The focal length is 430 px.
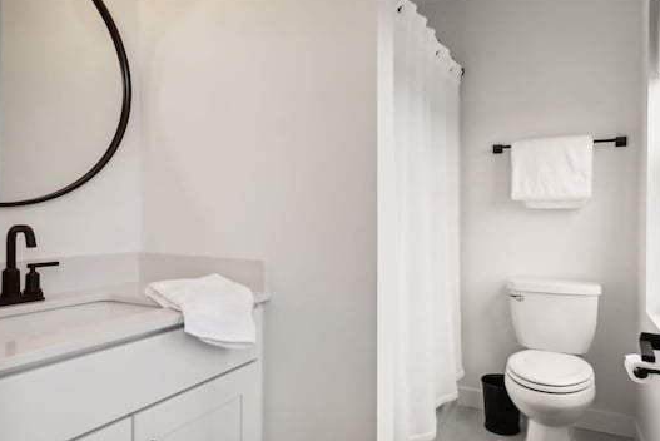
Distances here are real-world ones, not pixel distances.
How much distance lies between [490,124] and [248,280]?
179 centimetres

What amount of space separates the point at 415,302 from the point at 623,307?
4.03 feet

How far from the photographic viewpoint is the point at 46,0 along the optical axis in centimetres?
140

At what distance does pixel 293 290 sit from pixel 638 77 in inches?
81.4

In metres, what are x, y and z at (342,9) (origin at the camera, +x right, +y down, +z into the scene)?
(0.04, -0.63, 1.27)

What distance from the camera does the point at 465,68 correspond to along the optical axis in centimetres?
254

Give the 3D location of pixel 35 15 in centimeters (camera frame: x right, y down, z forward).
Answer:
(-93, -65, 138)

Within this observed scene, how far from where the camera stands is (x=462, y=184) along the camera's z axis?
8.47 feet

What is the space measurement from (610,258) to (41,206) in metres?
2.54

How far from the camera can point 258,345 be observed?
139 centimetres

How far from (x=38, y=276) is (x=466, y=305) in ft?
7.03

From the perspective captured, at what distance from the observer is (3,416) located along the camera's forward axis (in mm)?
804

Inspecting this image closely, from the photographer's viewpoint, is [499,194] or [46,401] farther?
[499,194]

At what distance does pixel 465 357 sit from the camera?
101 inches

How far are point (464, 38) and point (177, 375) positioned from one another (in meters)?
2.40

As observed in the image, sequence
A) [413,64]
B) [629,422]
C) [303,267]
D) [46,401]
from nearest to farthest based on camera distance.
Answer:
[46,401] < [303,267] < [413,64] < [629,422]

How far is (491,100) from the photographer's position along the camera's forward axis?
2.48m

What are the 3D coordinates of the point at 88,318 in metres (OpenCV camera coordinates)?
(-0.74, 0.30, 1.34)

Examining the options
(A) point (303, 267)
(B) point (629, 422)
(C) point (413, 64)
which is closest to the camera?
(A) point (303, 267)

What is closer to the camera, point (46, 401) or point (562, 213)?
point (46, 401)

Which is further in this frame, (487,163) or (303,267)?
(487,163)

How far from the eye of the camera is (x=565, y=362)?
187cm

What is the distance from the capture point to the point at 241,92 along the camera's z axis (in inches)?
56.8
